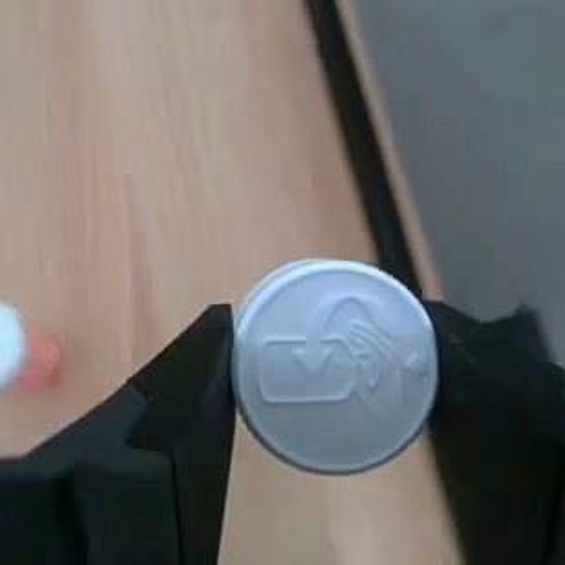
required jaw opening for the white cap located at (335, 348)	3.1 cm
